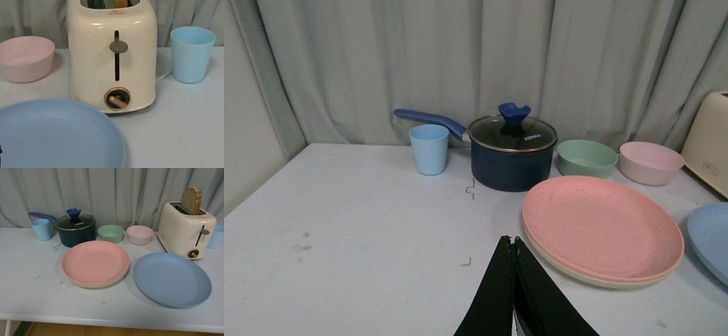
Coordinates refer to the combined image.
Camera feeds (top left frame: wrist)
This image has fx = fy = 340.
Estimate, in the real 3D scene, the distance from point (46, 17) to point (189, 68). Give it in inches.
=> 11.4 inches.
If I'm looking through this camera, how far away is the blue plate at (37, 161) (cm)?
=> 44.2 centimeters.
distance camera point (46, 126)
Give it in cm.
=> 50.0 centimeters.
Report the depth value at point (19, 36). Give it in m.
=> 0.683 meters.
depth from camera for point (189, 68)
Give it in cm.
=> 58.6 centimeters.
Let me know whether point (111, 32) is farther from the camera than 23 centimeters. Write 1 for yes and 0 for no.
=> 1
